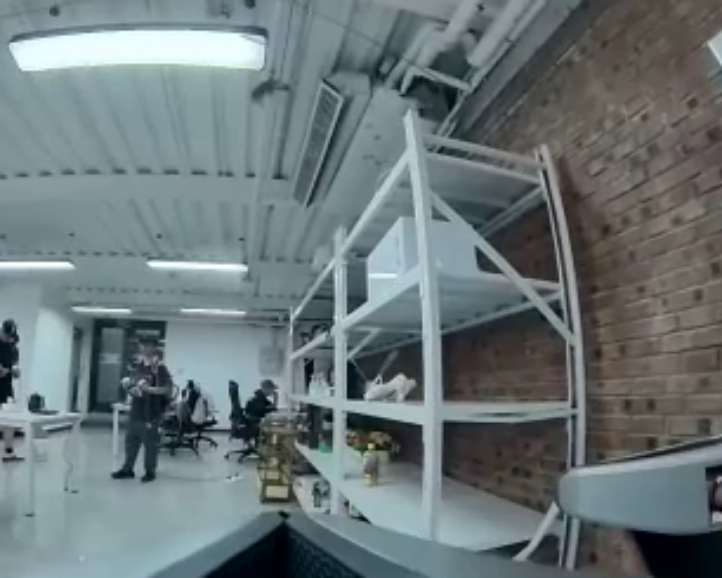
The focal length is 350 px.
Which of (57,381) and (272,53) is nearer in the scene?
(272,53)

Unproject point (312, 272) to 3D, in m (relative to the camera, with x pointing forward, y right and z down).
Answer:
(5.353, -0.720, -0.259)

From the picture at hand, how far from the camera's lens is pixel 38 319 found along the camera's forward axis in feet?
13.018

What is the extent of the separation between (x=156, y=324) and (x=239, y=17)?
4623 millimetres

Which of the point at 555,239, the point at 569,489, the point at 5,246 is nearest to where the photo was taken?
the point at 569,489

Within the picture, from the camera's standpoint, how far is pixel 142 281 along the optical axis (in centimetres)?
462.7

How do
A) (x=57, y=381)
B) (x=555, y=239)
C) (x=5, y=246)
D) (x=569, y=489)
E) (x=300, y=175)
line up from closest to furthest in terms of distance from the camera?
(x=569, y=489)
(x=555, y=239)
(x=300, y=175)
(x=5, y=246)
(x=57, y=381)

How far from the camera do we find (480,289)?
126.6cm

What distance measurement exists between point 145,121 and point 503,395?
2.804m

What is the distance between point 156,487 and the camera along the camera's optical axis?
2807 mm

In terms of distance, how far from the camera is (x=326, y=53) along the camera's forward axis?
6.301ft

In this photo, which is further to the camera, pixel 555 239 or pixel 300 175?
pixel 300 175

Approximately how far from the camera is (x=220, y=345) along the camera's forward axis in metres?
5.268

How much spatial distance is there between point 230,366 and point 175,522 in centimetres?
333.3

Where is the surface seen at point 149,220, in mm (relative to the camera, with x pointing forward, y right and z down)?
(3497, -2295, -830)

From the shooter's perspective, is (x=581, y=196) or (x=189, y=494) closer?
(x=581, y=196)

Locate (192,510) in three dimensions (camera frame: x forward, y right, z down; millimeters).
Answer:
(2366, -1355, 1852)

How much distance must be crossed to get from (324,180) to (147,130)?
4.570 ft

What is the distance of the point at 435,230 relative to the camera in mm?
1342

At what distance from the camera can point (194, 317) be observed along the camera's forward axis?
519.6 centimetres

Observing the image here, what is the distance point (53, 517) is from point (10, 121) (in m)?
2.981

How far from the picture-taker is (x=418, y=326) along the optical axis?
6.475 feet

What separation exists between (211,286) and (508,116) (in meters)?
4.493
